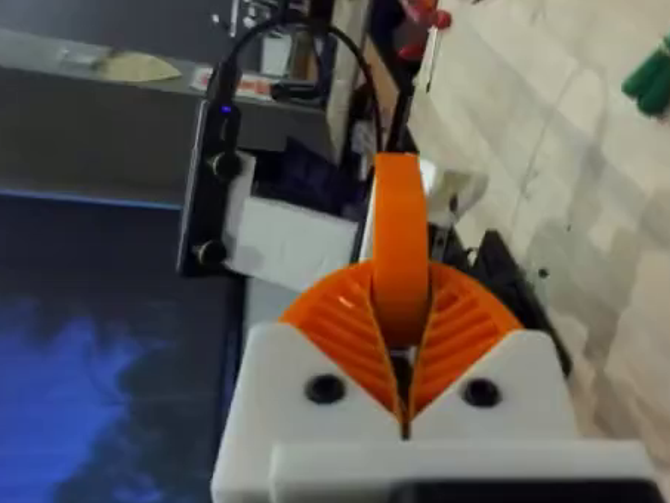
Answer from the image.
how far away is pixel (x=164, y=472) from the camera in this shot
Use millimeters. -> About 2110 millimeters.
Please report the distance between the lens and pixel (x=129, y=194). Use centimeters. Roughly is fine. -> About 318 centimeters.
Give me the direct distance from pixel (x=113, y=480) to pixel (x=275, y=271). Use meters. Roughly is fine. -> About 2.02 meters.
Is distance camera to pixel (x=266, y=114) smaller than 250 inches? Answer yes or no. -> Yes.
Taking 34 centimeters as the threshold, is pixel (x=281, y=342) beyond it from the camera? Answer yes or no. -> No.
